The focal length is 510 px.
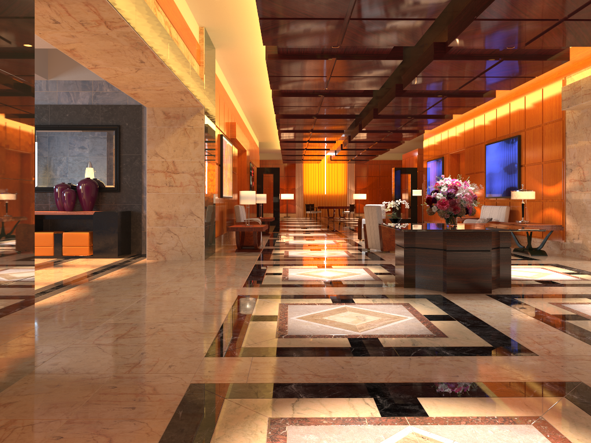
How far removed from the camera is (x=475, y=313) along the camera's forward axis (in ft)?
15.8

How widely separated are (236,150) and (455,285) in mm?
10244

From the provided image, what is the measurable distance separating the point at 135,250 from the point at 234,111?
19.5 feet

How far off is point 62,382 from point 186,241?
244 inches

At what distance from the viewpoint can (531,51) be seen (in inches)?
312

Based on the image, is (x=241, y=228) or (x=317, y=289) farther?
(x=241, y=228)

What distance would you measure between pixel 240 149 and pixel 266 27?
9.95 m

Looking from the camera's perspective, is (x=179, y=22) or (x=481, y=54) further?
(x=481, y=54)

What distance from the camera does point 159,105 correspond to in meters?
8.99

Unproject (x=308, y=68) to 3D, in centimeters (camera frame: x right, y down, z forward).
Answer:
(22, -222, 855)

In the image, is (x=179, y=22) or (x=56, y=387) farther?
(x=179, y=22)

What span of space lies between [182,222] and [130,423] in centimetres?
685

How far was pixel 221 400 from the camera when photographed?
107 inches

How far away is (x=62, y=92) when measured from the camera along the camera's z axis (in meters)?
10.2

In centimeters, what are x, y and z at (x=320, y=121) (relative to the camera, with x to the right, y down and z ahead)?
(69, -222, 1437)

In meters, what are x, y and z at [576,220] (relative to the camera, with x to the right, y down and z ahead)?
(5.27, 0.36, 9.58)

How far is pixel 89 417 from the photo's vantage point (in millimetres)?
2506

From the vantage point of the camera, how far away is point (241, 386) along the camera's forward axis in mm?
2927

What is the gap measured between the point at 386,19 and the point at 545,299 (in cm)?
372

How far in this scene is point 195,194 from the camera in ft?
30.0

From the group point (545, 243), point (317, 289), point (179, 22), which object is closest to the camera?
point (317, 289)

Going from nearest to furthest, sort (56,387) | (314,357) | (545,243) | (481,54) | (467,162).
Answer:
(56,387) → (314,357) → (481,54) → (545,243) → (467,162)

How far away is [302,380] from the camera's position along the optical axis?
9.91 feet
